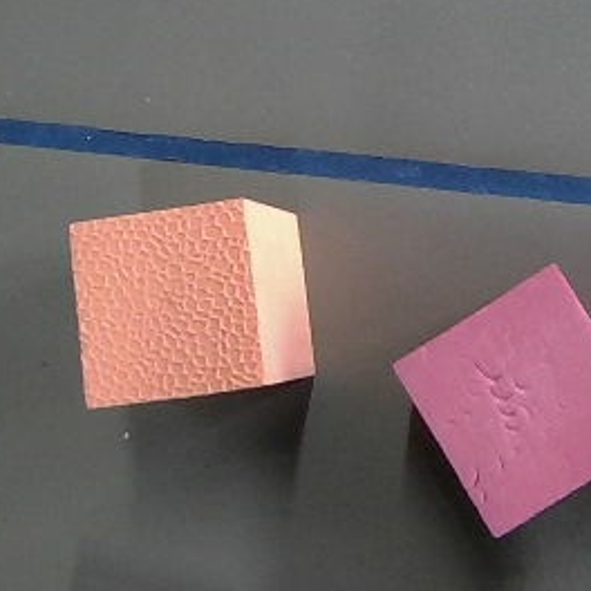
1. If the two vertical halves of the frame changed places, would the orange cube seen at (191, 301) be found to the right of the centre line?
yes
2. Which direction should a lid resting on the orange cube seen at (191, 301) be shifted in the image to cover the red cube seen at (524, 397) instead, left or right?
right
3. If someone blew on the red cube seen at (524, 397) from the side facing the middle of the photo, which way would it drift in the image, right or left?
right
